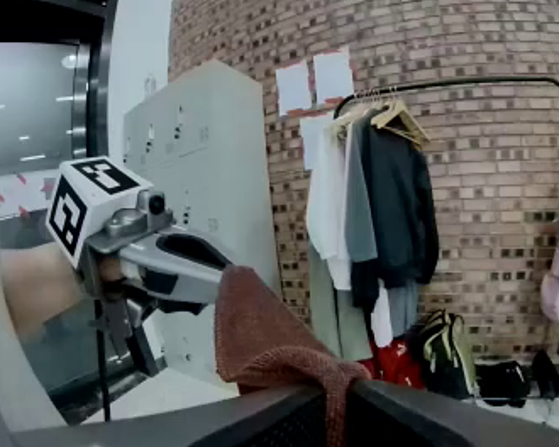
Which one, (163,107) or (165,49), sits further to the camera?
(165,49)

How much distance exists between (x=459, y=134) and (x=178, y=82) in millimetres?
1491

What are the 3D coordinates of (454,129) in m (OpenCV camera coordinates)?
(0.811, -0.482, 1.016)

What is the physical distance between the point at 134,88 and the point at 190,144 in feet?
3.448

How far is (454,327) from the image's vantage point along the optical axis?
2.911 feet

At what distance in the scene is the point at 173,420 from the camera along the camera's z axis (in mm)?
64

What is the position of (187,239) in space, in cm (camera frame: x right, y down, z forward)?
(-8.9, 1.4, 24.9)

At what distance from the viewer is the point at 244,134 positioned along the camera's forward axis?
144.0cm

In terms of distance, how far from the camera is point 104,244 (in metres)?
0.197

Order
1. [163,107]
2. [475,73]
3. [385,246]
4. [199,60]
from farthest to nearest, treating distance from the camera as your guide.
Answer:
[199,60] → [163,107] → [475,73] → [385,246]

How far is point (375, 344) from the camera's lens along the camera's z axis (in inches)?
40.43

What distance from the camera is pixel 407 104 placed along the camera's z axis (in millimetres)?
1128

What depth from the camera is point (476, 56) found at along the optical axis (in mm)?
908

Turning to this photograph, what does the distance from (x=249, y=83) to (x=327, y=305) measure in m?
1.323

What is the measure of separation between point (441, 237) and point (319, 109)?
96.5cm

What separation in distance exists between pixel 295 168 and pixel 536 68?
1.392 meters

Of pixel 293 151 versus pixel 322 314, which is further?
pixel 293 151

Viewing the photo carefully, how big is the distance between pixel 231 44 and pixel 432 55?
132.7 centimetres

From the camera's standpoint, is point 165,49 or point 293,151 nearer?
point 293,151

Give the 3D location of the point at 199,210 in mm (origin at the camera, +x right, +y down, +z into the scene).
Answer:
(-415, -68, 1346)

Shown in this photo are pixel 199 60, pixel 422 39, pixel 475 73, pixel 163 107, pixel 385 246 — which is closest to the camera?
pixel 385 246

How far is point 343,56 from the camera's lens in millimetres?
1276

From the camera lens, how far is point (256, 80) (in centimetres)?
159.0
